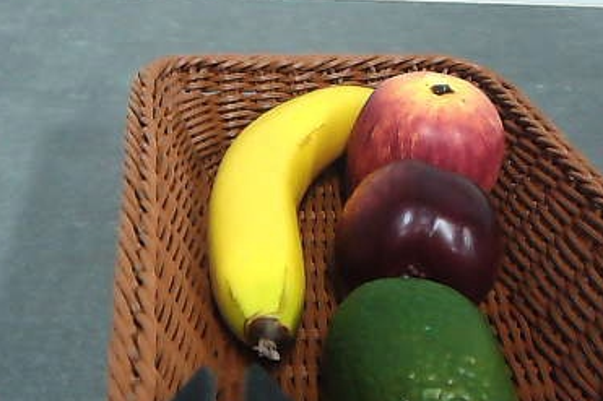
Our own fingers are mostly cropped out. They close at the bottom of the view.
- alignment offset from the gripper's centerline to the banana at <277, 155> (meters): 0.020 right and 0.022 down
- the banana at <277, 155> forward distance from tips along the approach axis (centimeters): 21.8
